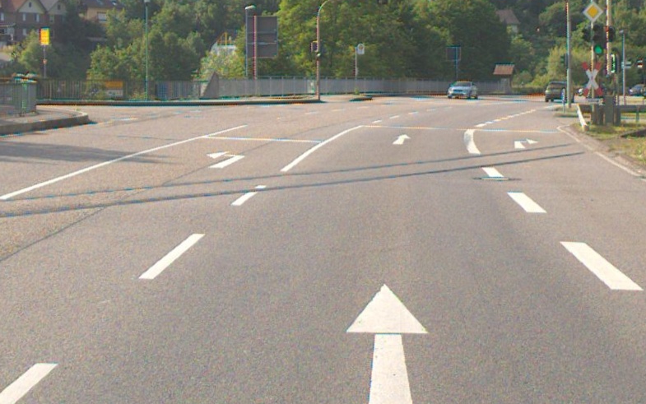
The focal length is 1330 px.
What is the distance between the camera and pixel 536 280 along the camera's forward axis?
10837mm

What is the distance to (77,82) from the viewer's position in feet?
199

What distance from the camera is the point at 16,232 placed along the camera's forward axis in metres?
13.4

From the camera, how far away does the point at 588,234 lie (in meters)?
14.1

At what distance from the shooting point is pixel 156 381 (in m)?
6.95

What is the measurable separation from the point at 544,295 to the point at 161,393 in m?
4.09

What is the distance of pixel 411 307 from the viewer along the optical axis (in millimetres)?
9436

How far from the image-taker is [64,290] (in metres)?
9.92

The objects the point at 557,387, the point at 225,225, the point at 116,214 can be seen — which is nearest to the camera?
the point at 557,387

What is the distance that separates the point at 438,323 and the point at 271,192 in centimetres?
1030

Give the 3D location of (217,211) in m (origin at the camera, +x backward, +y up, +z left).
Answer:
(-15.85, -0.10, 1.23)

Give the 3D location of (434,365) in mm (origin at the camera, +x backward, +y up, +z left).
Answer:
(-7473, -866, -619)

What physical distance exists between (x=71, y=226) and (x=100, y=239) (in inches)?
46.9

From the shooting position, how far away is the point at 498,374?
7.26 meters

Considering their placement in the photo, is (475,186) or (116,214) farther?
(475,186)

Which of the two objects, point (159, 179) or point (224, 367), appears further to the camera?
point (159, 179)

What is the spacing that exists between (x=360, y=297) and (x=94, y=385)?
3079 mm

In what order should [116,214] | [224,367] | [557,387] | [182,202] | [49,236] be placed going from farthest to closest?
[182,202]
[116,214]
[49,236]
[224,367]
[557,387]

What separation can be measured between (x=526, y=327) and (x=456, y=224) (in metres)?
6.12

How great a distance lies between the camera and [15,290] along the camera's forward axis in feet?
32.2

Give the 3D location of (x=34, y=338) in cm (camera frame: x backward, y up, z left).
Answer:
(-808, -76, 170)

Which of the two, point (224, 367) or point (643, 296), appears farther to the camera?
point (643, 296)

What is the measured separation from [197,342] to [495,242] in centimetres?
568
